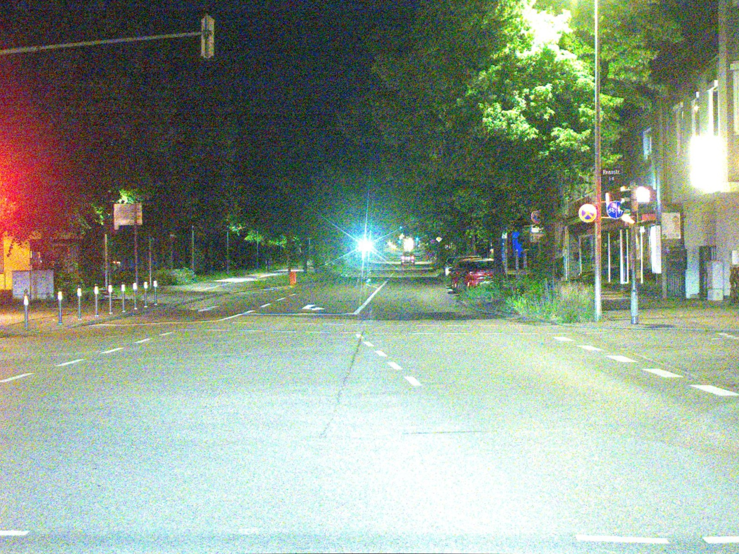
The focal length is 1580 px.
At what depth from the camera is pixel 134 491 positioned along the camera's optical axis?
1016 cm

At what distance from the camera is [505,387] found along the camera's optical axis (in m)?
19.0

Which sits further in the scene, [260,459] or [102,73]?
[102,73]

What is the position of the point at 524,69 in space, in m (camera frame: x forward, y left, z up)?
(39.06, -3.83, 5.08)

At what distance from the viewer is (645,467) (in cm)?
1173

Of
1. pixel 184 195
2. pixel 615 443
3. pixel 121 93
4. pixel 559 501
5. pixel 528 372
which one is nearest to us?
pixel 559 501

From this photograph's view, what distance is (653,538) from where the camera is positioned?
8.76 metres

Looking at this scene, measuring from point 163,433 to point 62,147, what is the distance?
44.6m

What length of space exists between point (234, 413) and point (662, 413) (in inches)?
166

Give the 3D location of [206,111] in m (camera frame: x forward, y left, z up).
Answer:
(67.73, 6.98, 7.05)

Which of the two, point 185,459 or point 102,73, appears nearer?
point 185,459

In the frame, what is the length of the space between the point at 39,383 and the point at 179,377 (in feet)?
6.06

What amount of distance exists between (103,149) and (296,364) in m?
38.5

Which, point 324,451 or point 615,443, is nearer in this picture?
point 324,451

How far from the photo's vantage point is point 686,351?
26.4 m

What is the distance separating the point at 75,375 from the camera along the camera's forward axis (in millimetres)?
19912

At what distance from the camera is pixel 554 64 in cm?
3915

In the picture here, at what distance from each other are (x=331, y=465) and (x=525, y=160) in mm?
32945

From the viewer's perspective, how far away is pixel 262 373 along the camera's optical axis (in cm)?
2070

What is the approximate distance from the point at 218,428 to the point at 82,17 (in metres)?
46.8

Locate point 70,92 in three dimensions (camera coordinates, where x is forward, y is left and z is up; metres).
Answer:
(57.61, 10.89, 6.69)

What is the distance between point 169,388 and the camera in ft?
59.3

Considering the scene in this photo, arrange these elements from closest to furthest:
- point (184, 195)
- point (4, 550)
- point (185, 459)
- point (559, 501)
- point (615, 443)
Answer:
point (4, 550)
point (559, 501)
point (185, 459)
point (615, 443)
point (184, 195)
